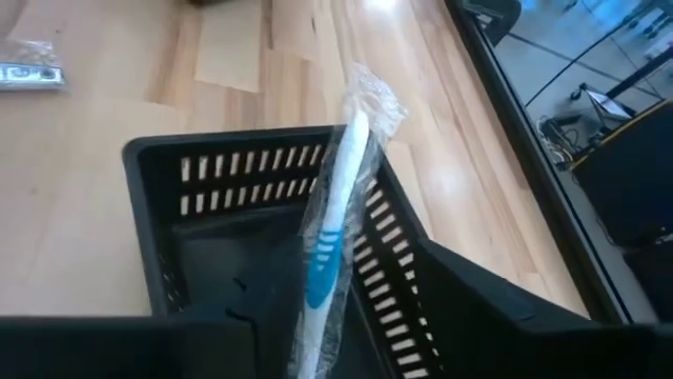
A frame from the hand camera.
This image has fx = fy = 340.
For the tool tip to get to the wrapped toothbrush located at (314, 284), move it 1.8 cm left, 2.9 cm down and 2.2 cm forward.
